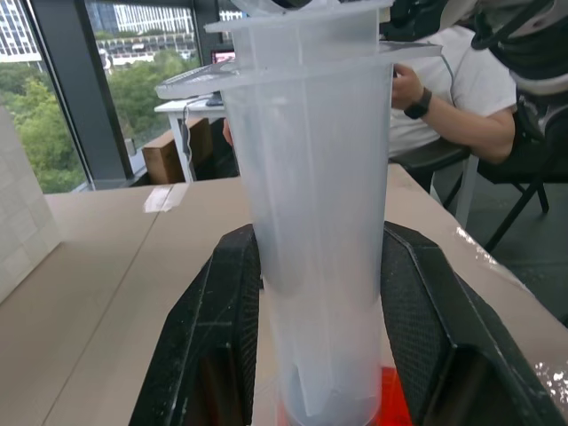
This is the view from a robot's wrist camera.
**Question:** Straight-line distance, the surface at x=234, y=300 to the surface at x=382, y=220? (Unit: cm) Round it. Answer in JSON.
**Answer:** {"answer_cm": 4}

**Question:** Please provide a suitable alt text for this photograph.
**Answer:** A black gripper holds a translucent plastic container above a table in a room with large windows.

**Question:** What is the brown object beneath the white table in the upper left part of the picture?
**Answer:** It appears to be a brown box.

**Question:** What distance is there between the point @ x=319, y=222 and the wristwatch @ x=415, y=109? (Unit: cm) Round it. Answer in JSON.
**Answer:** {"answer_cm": 83}

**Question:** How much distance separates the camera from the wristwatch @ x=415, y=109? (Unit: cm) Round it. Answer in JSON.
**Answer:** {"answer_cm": 81}

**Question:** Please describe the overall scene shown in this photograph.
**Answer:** Two dark gripper fingers hold a tall, translucent, tapered plastic object over a light brown tabletop, with something red near its lower end. In the background, a person in a white shirt is seated near a white table. Large windows reveal green trees and buildings outside.

